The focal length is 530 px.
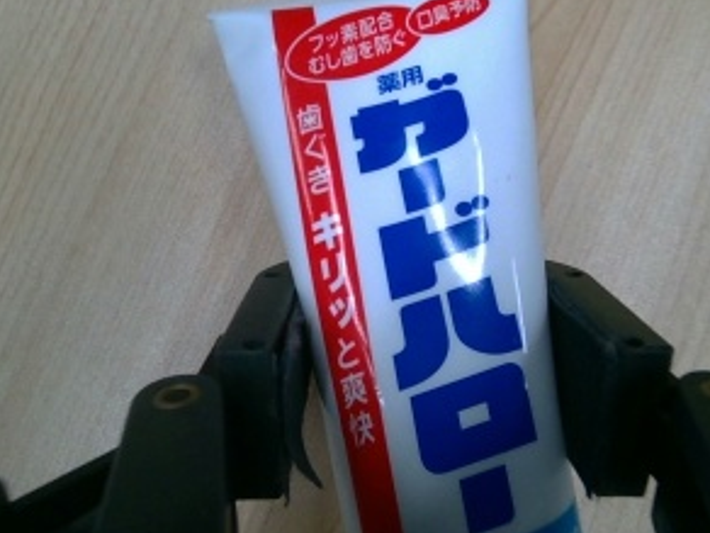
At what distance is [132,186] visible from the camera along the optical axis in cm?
11.5

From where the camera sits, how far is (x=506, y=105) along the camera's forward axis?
0.071 meters

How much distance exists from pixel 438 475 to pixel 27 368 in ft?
0.297

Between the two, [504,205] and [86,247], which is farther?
[86,247]

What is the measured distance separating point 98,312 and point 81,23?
63mm

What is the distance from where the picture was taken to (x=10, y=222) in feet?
0.376

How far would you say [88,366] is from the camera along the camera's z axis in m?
0.114

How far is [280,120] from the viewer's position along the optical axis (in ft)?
0.237

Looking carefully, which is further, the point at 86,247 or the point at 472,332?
the point at 86,247

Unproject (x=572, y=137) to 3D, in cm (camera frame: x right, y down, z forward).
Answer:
(4.8, -2.8, 11.3)

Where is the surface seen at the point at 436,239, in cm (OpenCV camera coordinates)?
(1.1, -0.4, 7.2)

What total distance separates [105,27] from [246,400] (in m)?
0.093

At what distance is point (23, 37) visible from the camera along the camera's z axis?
0.381 feet

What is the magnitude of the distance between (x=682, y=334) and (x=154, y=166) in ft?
0.392

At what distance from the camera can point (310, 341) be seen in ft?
0.260

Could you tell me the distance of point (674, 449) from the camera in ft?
0.209

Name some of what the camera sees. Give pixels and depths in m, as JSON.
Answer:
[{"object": "tube", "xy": [419, 273], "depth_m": 0.073}]
